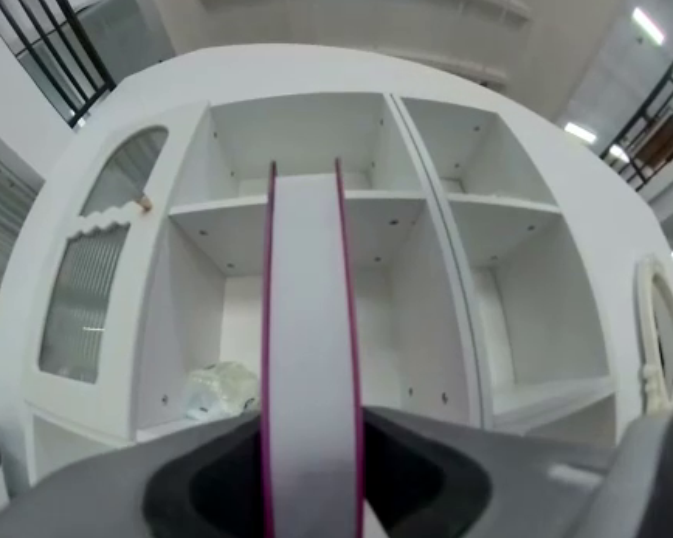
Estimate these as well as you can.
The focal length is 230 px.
[request] Does the camera see the spot at pixel column 506, row 177 at a greater distance than the spot at pixel column 478, row 437?
A) Yes
B) No
[reply] A
[request] How far does the camera sit from the spot at pixel column 452, row 177?
A) 0.246 m
B) 0.148 m
C) 0.680 m
D) 0.409 m
[reply] C
[request] Work out how far the spot at pixel column 219, row 275 is from the camera's viewpoint.
A) 0.796 m
B) 0.471 m
[reply] B
[request] Along the camera's viewing axis, how much farther is the spot at pixel column 132, row 245 than the spot at pixel column 304, row 500?
A) 0.194 m
B) 0.131 m
[reply] A
[request] How far is the spot at pixel column 256, row 372 from me, looking through this camera?
A) 0.210 m
B) 0.424 m
[reply] B
[request] Any idea how far the spot at pixel column 132, row 245 is from the spot at pixel column 506, row 177?
A) 0.752 m
B) 2.397 m
C) 1.343 m
D) 0.421 m
[reply] A
